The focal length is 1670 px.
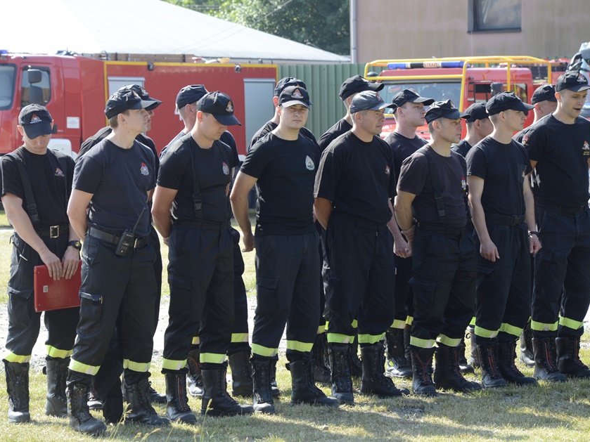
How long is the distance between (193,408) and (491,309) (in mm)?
2405

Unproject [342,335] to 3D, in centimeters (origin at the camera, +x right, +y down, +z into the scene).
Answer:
(32, 78, 1138)

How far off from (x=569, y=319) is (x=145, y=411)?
396 centimetres

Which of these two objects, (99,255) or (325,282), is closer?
(99,255)

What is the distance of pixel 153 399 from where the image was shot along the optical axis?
1135 cm

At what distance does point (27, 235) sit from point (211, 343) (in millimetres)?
1382

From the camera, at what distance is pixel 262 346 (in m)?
10.9

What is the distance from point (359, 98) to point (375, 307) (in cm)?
145

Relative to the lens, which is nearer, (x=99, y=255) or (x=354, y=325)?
(x=99, y=255)

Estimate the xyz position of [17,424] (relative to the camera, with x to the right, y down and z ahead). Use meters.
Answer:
(-1.69, 1.23, 10.14)

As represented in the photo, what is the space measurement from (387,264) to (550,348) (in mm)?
1845

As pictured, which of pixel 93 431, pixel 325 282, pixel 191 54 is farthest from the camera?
pixel 191 54

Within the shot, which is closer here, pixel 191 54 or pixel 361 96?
pixel 361 96

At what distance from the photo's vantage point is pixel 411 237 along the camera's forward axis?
1182 cm

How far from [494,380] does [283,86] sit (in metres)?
2.64

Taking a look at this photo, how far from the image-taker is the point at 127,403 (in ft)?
33.8

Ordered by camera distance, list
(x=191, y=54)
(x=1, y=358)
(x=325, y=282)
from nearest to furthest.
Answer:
(x=325, y=282) < (x=1, y=358) < (x=191, y=54)

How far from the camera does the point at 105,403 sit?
33.7 feet

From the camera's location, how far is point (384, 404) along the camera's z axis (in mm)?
11122

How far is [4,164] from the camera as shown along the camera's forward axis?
1031 cm

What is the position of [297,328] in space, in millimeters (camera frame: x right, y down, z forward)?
(19, 715, 11104)

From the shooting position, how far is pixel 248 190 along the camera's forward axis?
36.3 ft

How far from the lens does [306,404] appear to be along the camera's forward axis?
11076 mm
